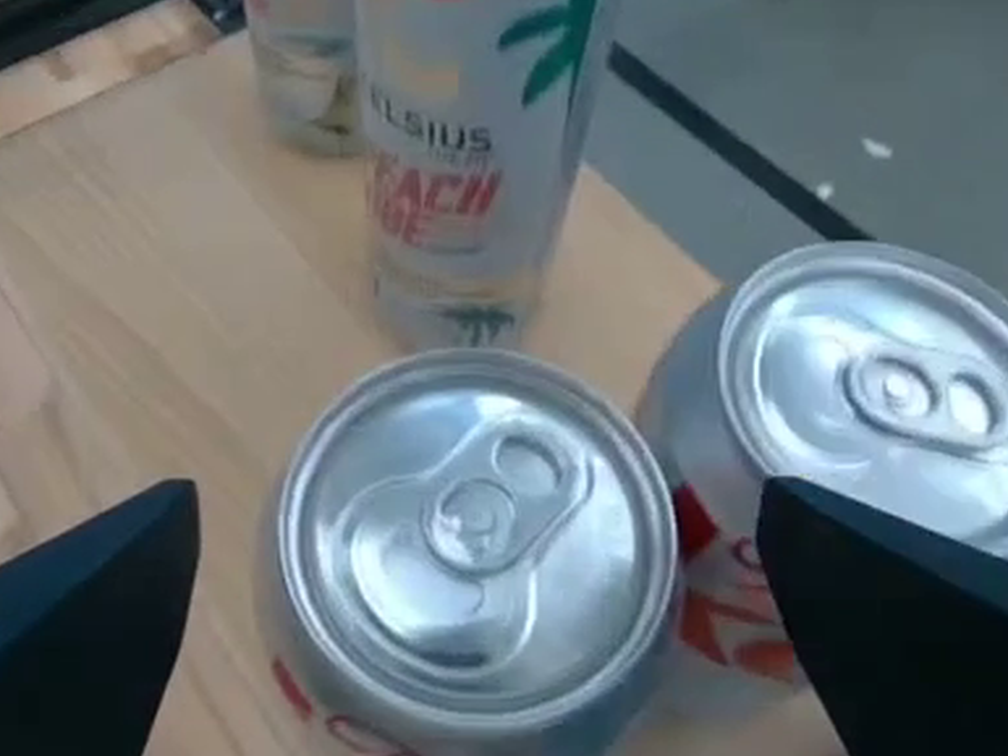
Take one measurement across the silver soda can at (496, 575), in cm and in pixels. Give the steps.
Physical size ~ 5.7 cm
Edge pixels: (265, 575), (676, 575)
Apparent size = 676 - 265 = 411 px
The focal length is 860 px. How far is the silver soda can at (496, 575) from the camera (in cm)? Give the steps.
Depth = focal length * physical size / apparent size = 860 * 5.7 / 411 = 11.9 cm
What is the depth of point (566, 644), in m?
0.111
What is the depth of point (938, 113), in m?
1.721
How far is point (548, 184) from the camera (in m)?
0.205
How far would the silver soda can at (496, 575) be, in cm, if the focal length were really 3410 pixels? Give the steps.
Depth = focal length * physical size / apparent size = 3410 * 5.7 / 411 = 47.3 cm
